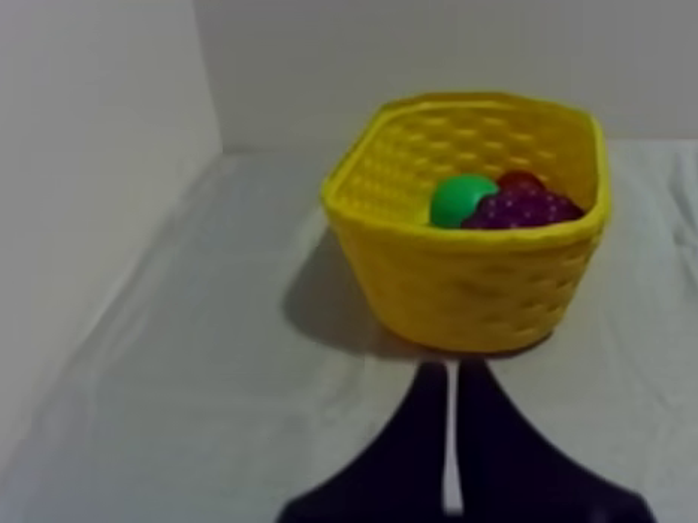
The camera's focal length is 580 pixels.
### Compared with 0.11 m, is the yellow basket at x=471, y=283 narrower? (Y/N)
N

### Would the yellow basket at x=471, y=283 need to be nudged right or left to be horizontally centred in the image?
left

